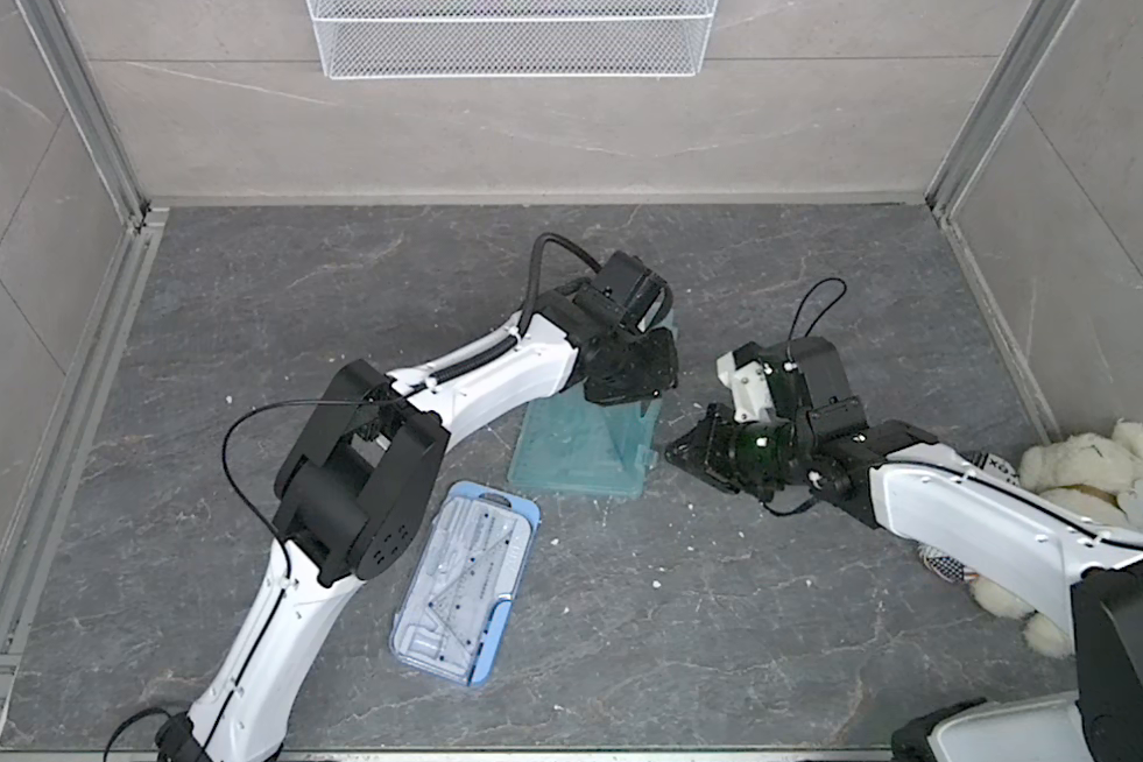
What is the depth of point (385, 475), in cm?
56.6
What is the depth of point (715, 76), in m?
1.11
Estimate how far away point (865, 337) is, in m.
1.08
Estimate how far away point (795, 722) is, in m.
0.80
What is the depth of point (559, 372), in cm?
70.9
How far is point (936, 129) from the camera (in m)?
1.19
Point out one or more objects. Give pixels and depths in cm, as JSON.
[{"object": "blue transparent geometry set case", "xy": [451, 616], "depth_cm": 84.3}, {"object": "white wire mesh basket", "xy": [568, 13], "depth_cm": 90.1}]
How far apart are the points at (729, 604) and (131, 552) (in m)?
0.63
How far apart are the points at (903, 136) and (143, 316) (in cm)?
106.3
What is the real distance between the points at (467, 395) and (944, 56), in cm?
84.8
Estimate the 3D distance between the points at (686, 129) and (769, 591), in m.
0.61
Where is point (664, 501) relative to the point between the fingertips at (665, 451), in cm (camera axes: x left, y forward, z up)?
-0.8, 4.7, -6.5
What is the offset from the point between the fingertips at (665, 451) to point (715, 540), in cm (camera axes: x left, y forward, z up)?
-5.8, 2.1, -9.9
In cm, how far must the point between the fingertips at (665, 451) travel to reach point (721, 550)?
12.5
